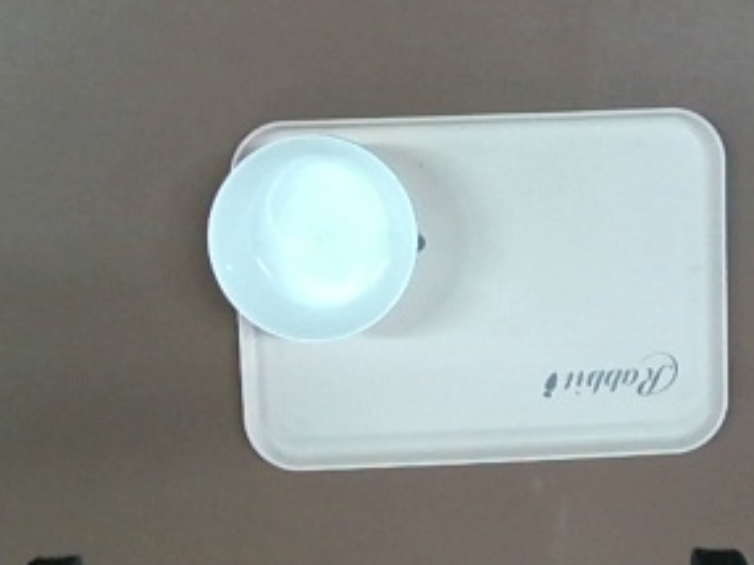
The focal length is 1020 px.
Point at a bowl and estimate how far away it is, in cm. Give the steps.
Location: (311, 216)
Endpoints: (208, 237), (416, 237)
Size in pixels = 416 − 208 = 208 px
True size ≈ 12.0 cm
Depth = focal length × true size ÷ size in pixels = 1020 × 12.0 ÷ 208 = 58.8 cm
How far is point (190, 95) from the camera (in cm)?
62.6
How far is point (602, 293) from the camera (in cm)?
64.5
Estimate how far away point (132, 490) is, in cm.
64.5
